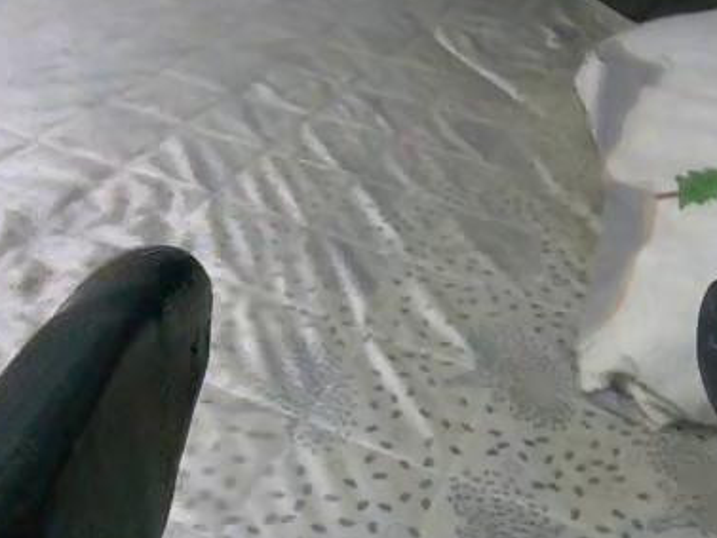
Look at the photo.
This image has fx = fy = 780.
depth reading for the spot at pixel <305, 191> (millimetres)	722
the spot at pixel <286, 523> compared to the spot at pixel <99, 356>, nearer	spot at pixel <99, 356>
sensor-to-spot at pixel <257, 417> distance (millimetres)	517
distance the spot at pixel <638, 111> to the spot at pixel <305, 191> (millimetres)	310
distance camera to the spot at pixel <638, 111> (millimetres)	673
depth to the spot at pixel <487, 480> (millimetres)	493
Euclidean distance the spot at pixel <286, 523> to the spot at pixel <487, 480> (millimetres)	130
